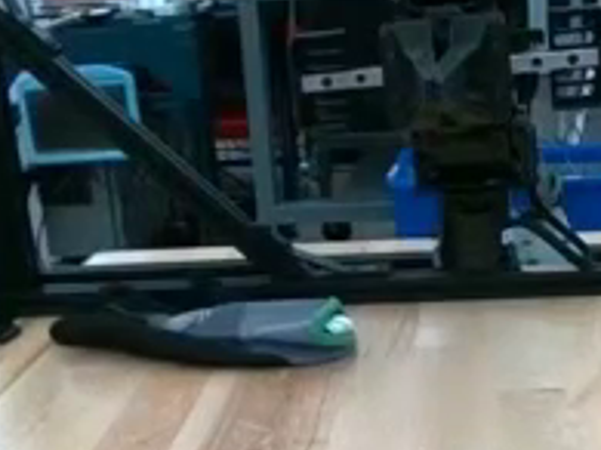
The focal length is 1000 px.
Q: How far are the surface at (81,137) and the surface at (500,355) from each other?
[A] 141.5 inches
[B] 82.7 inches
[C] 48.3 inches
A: [B] 82.7 inches
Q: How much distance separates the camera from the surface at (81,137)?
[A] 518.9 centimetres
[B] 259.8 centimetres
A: [B] 259.8 centimetres
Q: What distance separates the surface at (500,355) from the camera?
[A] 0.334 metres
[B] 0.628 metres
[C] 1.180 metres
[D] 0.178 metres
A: [B] 0.628 metres
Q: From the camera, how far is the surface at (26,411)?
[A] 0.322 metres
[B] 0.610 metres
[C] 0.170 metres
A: [B] 0.610 metres
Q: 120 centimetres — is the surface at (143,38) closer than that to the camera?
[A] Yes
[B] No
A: [B] No
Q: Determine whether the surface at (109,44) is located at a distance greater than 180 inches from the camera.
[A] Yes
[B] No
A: [B] No
